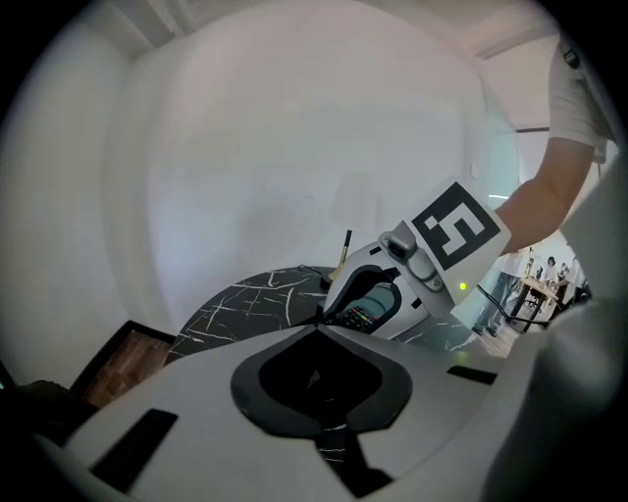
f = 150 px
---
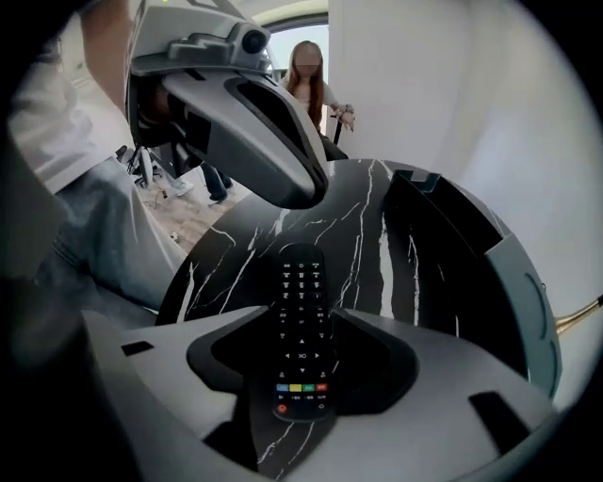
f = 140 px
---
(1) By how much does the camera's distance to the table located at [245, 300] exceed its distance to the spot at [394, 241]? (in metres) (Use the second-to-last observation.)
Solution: My estimate is 0.257 meters.
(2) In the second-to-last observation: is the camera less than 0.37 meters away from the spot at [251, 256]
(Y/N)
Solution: N.
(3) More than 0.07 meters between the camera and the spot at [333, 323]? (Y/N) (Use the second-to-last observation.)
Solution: Y.
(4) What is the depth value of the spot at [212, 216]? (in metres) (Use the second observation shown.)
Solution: It's 1.431 meters away.
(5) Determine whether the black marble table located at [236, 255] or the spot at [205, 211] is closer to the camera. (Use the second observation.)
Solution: The black marble table located at [236, 255] is closer.
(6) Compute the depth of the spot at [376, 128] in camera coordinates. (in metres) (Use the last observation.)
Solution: 1.186 meters, roughly.
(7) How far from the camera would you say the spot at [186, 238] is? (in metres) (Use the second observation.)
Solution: Approximately 1.263 meters.
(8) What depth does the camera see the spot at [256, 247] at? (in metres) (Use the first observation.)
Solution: 0.601 meters or so.
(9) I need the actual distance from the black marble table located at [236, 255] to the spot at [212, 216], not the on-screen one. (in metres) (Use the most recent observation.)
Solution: Around 1.584 meters, point to point.
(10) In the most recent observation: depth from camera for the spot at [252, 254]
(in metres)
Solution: Somewhere near 0.172 meters.
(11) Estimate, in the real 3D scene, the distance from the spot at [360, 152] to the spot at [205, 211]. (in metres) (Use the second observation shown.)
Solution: About 1.944 meters, straight-line.
